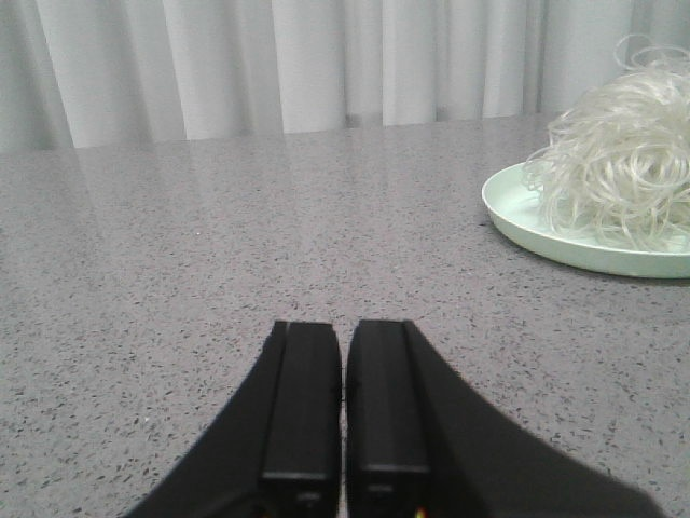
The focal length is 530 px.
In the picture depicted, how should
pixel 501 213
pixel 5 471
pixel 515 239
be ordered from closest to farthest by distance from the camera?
pixel 5 471 < pixel 515 239 < pixel 501 213

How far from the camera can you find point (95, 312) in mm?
309

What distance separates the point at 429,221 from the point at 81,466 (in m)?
0.268

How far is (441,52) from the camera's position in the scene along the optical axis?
0.687 m

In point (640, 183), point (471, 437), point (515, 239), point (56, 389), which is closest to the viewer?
point (471, 437)

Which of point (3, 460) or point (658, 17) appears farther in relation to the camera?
point (658, 17)

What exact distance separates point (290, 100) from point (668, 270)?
0.501 meters

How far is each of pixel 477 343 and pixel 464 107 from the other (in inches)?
20.57

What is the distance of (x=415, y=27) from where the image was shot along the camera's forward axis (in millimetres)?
650

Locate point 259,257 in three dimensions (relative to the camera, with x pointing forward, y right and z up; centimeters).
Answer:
(35.9, -5.9, -1.5)

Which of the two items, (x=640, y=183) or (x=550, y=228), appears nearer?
(x=640, y=183)

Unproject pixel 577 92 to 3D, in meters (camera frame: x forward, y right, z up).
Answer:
(0.689, 0.299, 0.184)

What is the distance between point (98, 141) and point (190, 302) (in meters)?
0.495

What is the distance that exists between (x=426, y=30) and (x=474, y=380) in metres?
0.534

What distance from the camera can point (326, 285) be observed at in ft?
1.036

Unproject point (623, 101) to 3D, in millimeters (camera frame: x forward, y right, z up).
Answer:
(334, 174, 83)

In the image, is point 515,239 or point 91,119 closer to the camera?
point 515,239

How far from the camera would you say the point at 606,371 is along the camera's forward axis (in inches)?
9.00

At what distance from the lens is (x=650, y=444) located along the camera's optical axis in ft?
0.629

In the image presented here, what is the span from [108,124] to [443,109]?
17.81 inches

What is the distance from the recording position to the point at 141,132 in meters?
0.742

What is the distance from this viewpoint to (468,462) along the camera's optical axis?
6.6 centimetres

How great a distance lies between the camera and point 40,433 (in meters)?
0.221
